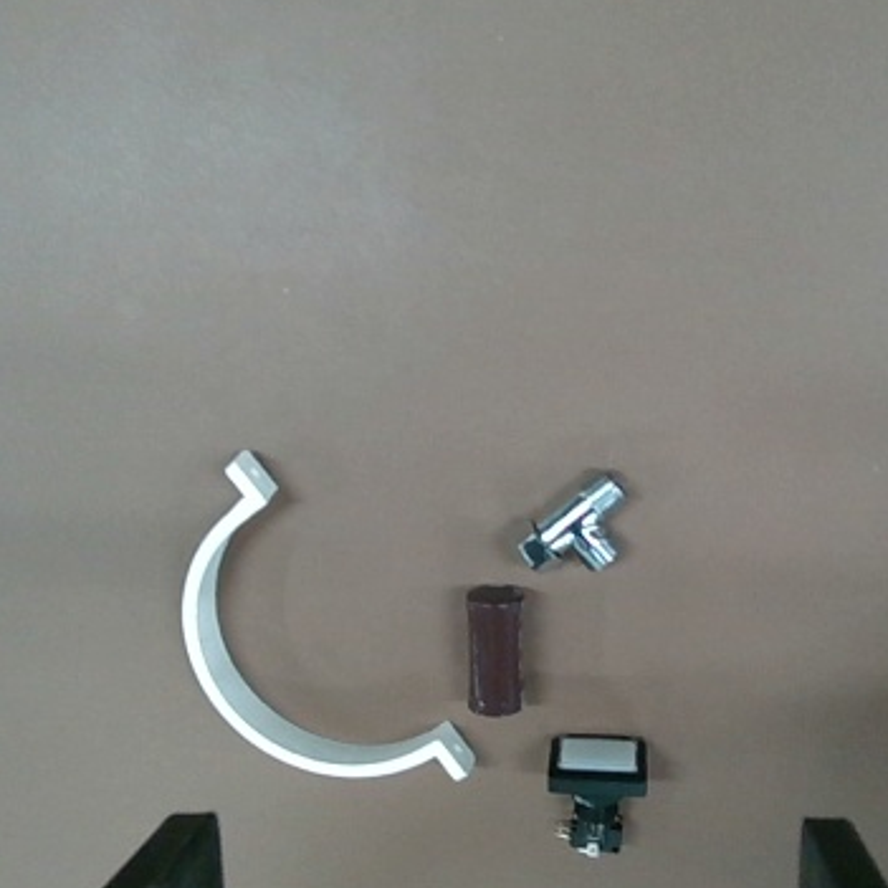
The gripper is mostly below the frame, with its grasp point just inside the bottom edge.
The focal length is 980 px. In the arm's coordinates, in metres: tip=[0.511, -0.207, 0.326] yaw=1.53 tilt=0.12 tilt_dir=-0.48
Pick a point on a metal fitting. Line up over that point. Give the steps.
Metal fitting: at (578, 527)
Going straight down, the gripper lands at: (584, 502)
Gap right in the picture ≈ -0.003 m
Gap up in the picture ≈ -0.012 m
Picture right, in the arm's axes = (cos(yaw), sin(yaw)) = (cos(1.53), sin(1.53)) = (0.041, 0.999)
Picture up, in the arm's axes = (-sin(yaw), cos(yaw)) = (-0.999, 0.041)
Move = gap right × picture right + gap up × picture up = -0.003 × (0.041, 0.999) + (-0.012) × (-0.999, 0.041) = (0.012, -0.003) m
Goal = tip + move = (0.511, -0.207) + (0.012, -0.003) = (0.523, -0.210) m
Length of the move = √(0.012² + (-0.003)²) = 0.012 m
Lined up to begin with (within 0.02 m)? 0.012 < 0.02, so yes
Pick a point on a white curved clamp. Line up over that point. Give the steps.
White curved clamp: at (249, 694)
Going straight down, the gripper lands at: (584, 502)
Gap right in the picture ≈ -0.181 m
Gap up in the picture ≈ -0.106 m
Picture right, in the arm's axes = (cos(yaw), sin(yaw)) = (cos(1.53), sin(1.53)) = (0.041, 0.999)
Picture up, in the arm's axes = (-sin(yaw), cos(yaw)) = (-0.999, 0.041)
Move = gap right × picture right + gap up × picture up = -0.181 × (0.041, 0.999) + (-0.106) × (-0.999, 0.041) = (0.098, -0.185) m
Goal = tip + move = (0.511, -0.207) + (0.098, -0.185) = (0.609, -0.392) m
Length of the move = √(0.098² + (-0.185)²) = 0.209 m
Lined up to begin with (within 0.02 m)? 0.209 ≥ 0.02, so no
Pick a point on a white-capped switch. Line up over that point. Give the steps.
White-capped switch: at (598, 775)
Going straight down, the gripper lands at: (584, 502)
Gap right in the picture ≈ 0.006 m
Gap up in the picture ≈ -0.138 m
Picture right, in the arm's axes = (cos(yaw), sin(yaw)) = (cos(1.53), sin(1.53)) = (0.041, 0.999)
Picture up, in the arm's axes = (-sin(yaw), cos(yaw)) = (-0.999, 0.041)
Move = gap right × picture right + gap up × picture up = 0.006 × (0.041, 0.999) + (-0.138) × (-0.999, 0.041) = (0.138, 0.000) m
Goal = tip + move = (0.511, -0.207) + (0.138, 0.000) = (0.649, -0.207) m
Length of the move = √(0.138² + 0.000²) = 0.138 m
Lined up to begin with (within 0.02 m)? 0.138 ≥ 0.02, so no
